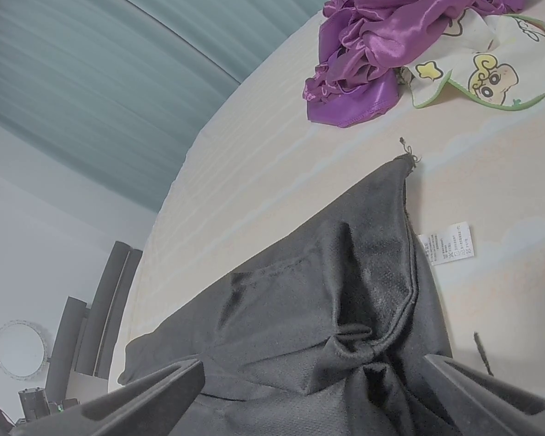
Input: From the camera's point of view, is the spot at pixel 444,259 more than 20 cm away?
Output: No
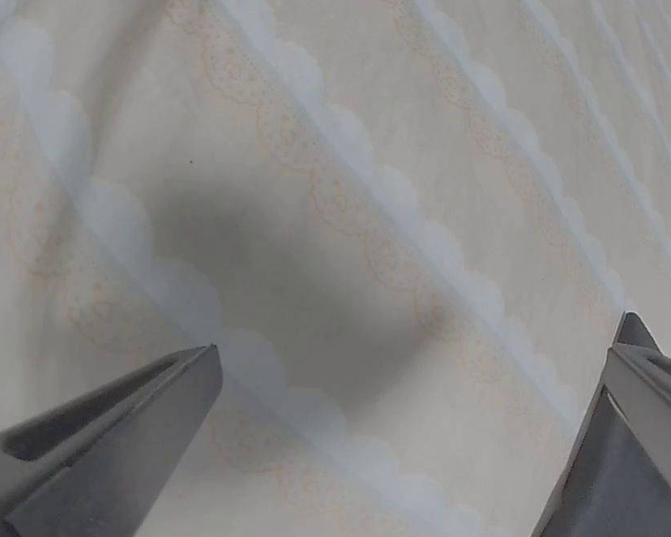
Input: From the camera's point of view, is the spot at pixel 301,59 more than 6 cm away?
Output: Yes
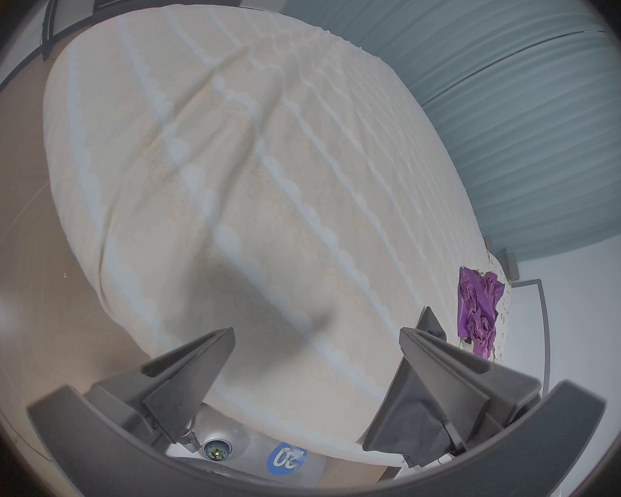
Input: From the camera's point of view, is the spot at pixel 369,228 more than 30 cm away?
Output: No
